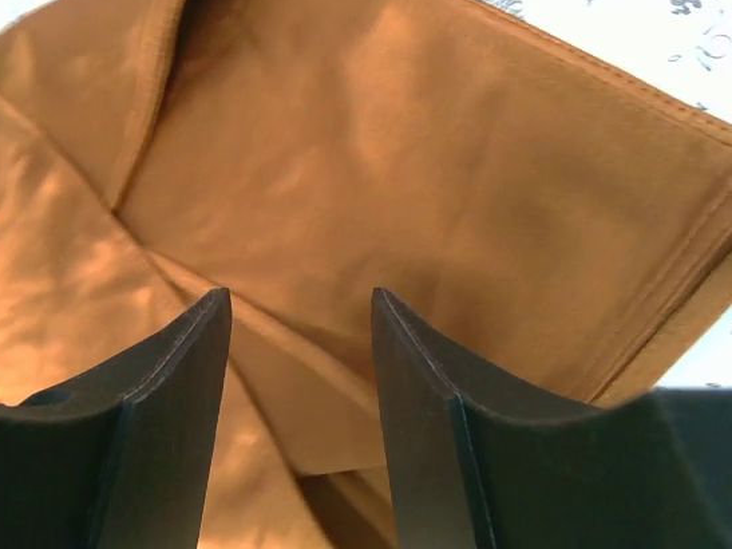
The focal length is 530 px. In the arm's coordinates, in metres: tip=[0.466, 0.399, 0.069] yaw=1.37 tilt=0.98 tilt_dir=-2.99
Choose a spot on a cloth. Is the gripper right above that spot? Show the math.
Cloth: at (184, 130)
Where the gripper would land: (354, 290)
Offset right in the image: about -0.075 m
Offset up in the image: about 0.063 m
Image right, in the arm's axes = (cos(yaw), sin(yaw)) = (cos(1.37), sin(1.37)) = (0.199, 0.980)
Image up, in the arm's axes = (-sin(yaw), cos(yaw)) = (-0.980, 0.199)
Move = offset right * image right + offset up * image up = -0.075 * (0.199, 0.980) + 0.063 * (-0.980, 0.199) = (-0.077, -0.061) m
Target = tip + move = (0.466, 0.399) + (-0.077, -0.061) = (0.389, 0.338) m
Distance to move = sqrt((-0.077)^2 + (-0.061)^2) = 0.098 m
Lined up (within 0.02 m)? 0.098 >= 0.02, so no
